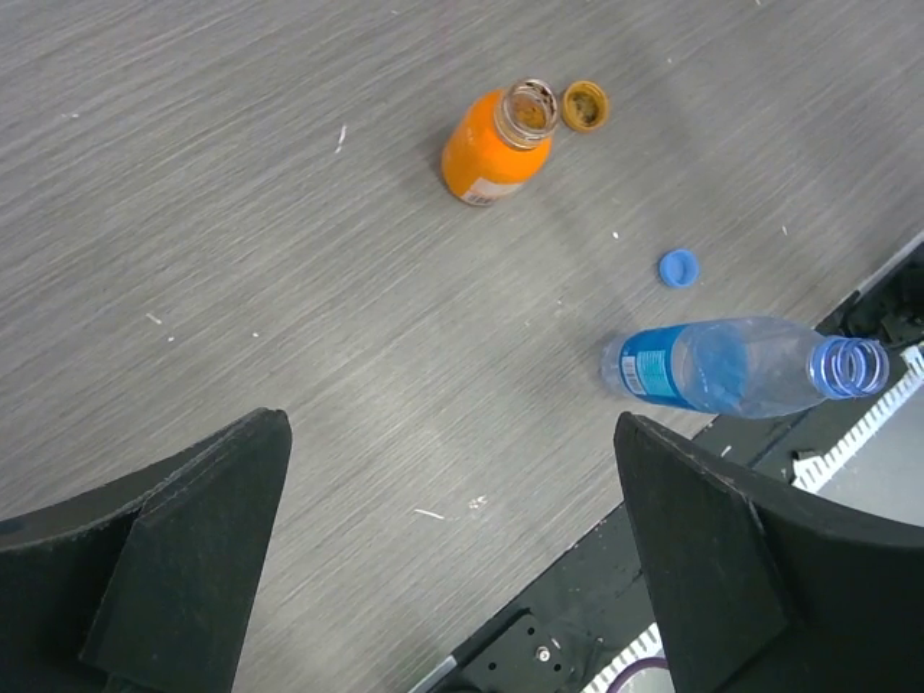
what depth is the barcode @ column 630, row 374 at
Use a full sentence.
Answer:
The depth at the barcode @ column 630, row 374 is 0.43 m.
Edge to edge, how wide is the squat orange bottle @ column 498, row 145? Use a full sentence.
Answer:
The width of the squat orange bottle @ column 498, row 145 is 0.06 m.
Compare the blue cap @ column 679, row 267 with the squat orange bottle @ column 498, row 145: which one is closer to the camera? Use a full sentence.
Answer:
Comparing the blue cap @ column 679, row 267 and the squat orange bottle @ column 498, row 145, the smaller distance from the camera belongs to the squat orange bottle.
